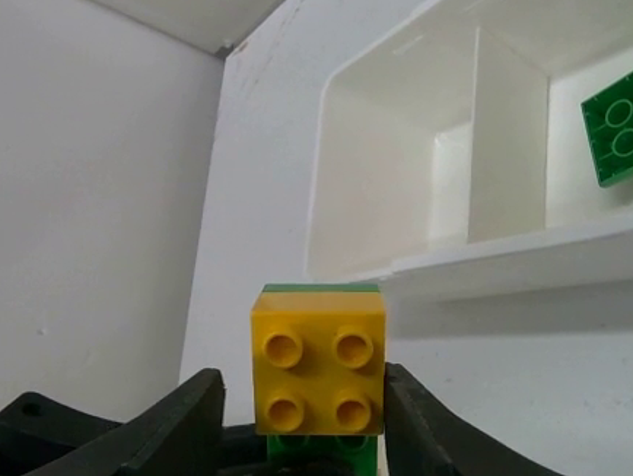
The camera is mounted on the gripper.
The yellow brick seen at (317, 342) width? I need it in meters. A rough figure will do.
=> 0.03 meters
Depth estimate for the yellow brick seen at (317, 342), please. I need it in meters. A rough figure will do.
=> 0.14 meters
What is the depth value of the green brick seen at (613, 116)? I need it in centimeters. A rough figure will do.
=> 27 centimeters
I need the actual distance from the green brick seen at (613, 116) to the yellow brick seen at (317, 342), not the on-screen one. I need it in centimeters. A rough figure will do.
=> 21 centimeters
